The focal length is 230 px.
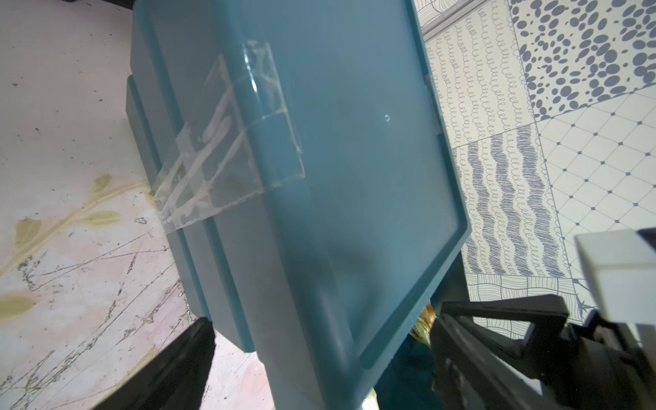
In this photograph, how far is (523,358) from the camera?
0.177 meters

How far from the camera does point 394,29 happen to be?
0.167 metres

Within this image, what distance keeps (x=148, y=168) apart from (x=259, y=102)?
19.6 cm

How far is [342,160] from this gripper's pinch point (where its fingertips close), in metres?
0.069

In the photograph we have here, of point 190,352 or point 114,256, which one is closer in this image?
point 190,352

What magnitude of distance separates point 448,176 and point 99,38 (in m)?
0.358

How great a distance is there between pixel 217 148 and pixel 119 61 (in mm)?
244

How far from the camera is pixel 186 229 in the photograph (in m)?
0.169

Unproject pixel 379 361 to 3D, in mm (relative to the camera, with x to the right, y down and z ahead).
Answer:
(24, 64, 97)

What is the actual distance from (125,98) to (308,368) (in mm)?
292

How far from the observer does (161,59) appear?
0.398ft

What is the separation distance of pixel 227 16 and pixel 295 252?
7.7cm

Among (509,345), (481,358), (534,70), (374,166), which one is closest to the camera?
(481,358)

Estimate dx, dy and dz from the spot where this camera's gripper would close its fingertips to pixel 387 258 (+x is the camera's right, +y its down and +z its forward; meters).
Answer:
(0.033, -0.022, 0.024)

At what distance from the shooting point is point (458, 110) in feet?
2.223

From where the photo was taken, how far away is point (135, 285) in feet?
0.717

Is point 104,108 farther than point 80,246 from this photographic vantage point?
Yes

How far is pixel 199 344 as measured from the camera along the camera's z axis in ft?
0.275

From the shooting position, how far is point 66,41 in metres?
0.211

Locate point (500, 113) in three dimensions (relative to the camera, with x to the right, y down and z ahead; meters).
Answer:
(0.466, -0.212, 0.606)

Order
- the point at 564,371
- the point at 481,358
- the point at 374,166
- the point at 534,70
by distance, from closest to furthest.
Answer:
1. the point at 481,358
2. the point at 374,166
3. the point at 564,371
4. the point at 534,70

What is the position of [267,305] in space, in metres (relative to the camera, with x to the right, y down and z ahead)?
(-0.025, 0.043, 0.101)

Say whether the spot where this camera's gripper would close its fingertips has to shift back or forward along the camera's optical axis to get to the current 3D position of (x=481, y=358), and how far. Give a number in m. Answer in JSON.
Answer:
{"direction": "back", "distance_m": 0.024}

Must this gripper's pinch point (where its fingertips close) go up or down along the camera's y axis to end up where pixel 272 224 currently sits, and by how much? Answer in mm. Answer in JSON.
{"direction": "up", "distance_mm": 42}

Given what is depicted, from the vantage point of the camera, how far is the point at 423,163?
0.168 meters

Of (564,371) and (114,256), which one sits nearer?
(564,371)

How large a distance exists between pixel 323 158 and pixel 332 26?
0.068 m
